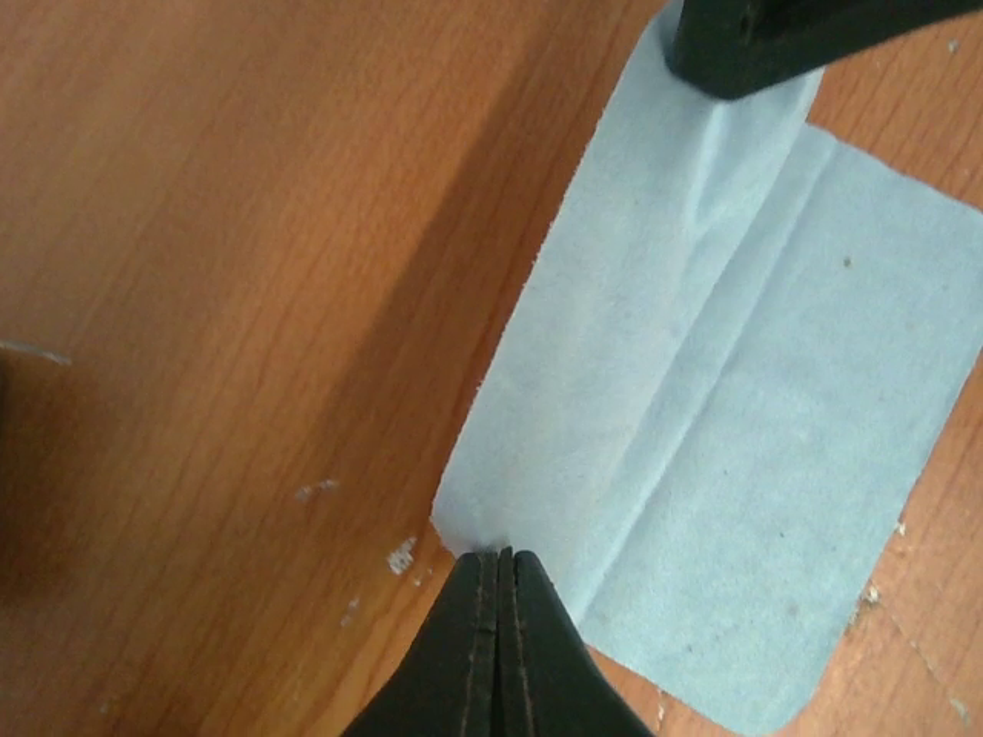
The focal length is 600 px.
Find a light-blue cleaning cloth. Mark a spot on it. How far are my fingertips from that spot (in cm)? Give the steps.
Where the fingertips would meet: at (495, 590), depth ≈ 9.5 cm
Light-blue cleaning cloth: at (734, 356), depth ≈ 14.2 cm
Forward = object depth − fingertip depth = 14.2 − 9.5 = 4.7 cm
Right of the fingertips ≈ 5.8 cm
Down from the fingertips ≈ -3.8 cm
Total distance = √(forward² + right² + down²) = √(4.7² + 5.8² + (-3.8)²) = 8.4 cm
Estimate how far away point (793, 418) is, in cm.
14.0
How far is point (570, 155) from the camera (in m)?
0.149
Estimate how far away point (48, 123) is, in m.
0.153
